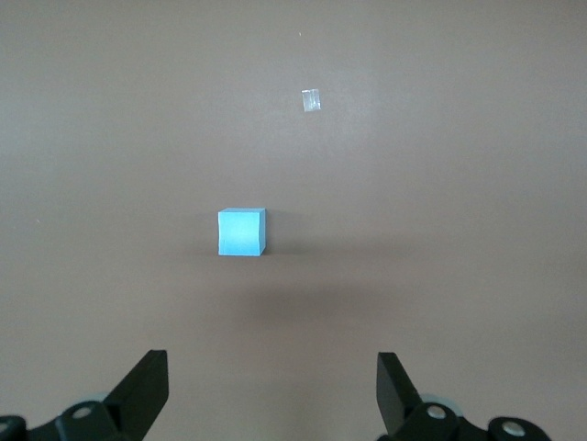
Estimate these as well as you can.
Q: camera to the surface at (208,120) distance pls
Use cm.
A: 52.4 centimetres
Q: I want to know how far the blue block seen at (240,233) is from the surface at (423,287). Use cm.
A: 29.3 centimetres
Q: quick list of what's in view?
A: blue block, small clear/silvery square, two black gripper fingers, plain surface
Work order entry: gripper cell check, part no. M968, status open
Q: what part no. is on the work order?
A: The part number is M968.
Q: is the surface at (362,140) further away than 25 centimetres from cam
Reply YES or NO.
A: YES
Q: Would you say the blue block seen at (240,233) lies more than 110 centimetres from where the camera is? Reply YES or NO.
A: NO
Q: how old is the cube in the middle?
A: Can't tell its age from a photo.
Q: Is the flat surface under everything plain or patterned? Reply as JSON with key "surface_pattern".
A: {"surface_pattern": "plain"}
